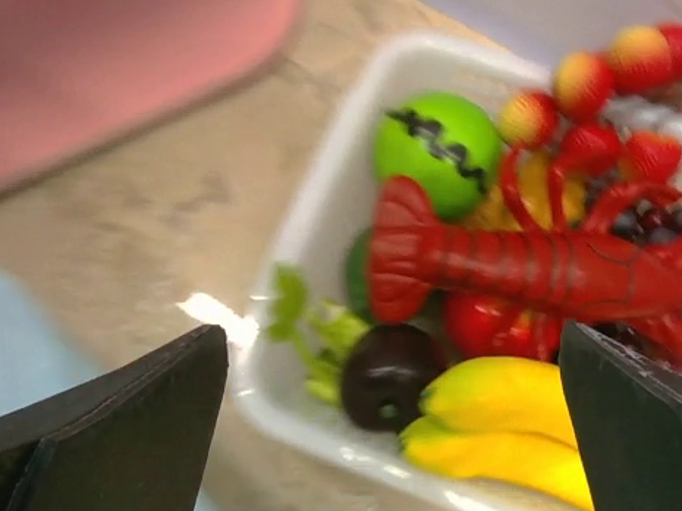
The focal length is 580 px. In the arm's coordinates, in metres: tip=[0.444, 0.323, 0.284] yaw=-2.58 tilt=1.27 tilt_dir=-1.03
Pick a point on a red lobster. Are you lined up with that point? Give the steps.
Red lobster: pixel (531, 263)
Going straight down, the gripper lands at: (375, 420)
Error right in the picture: about 0.079 m
Error up in the picture: about 0.075 m
Picture right, in the arm's axes = (cos(yaw), sin(yaw)) = (cos(-2.58), sin(-2.58)) = (-0.846, -0.533)
Picture up, in the arm's axes = (-sin(yaw), cos(yaw)) = (0.533, -0.846)
Move = error right * picture right + error up * picture up = 0.079 * (-0.846, -0.533) + 0.075 * (0.533, -0.846) = (-0.027, -0.106) m
Goal = tip + move = (0.444, 0.323) + (-0.027, -0.106) = (0.417, 0.217) m
Distance to move = sqrt((-0.027)^2 + (-0.106)^2) = 0.109 m
Lined up (within 0.02 m)? 0.109 >= 0.02, so no
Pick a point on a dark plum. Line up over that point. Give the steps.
Dark plum: pixel (385, 373)
Going straight down, the gripper lands at: (375, 420)
Error right in the picture: about 0.004 m
Error up in the picture: about 0.022 m
Picture right, in the arm's axes = (cos(yaw), sin(yaw)) = (cos(-2.58), sin(-2.58)) = (-0.846, -0.533)
Picture up, in the arm's axes = (-sin(yaw), cos(yaw)) = (0.533, -0.846)
Move = error right * picture right + error up * picture up = 0.004 * (-0.846, -0.533) + 0.022 * (0.533, -0.846) = (0.008, -0.021) m
Goal = tip + move = (0.444, 0.323) + (0.008, -0.021) = (0.452, 0.302) m
Distance to move = sqrt(0.008^2 + (-0.021)^2) = 0.022 m
Lined up before the move (within 0.02 m)? 0.022 >= 0.02, so no
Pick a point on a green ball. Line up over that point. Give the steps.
Green ball: pixel (436, 153)
Going straight down, the gripper lands at: (375, 420)
Error right in the picture: about 0.032 m
Error up in the picture: about 0.143 m
Picture right, in the arm's axes = (cos(yaw), sin(yaw)) = (cos(-2.58), sin(-2.58)) = (-0.846, -0.533)
Picture up, in the arm's axes = (-sin(yaw), cos(yaw)) = (0.533, -0.846)
Move = error right * picture right + error up * picture up = 0.032 * (-0.846, -0.533) + 0.143 * (0.533, -0.846) = (0.049, -0.138) m
Goal = tip + move = (0.444, 0.323) + (0.049, -0.138) = (0.493, 0.185) m
Distance to move = sqrt(0.049^2 + (-0.138)^2) = 0.146 m
Lined up before the move (within 0.02 m)? 0.146 >= 0.02, so no
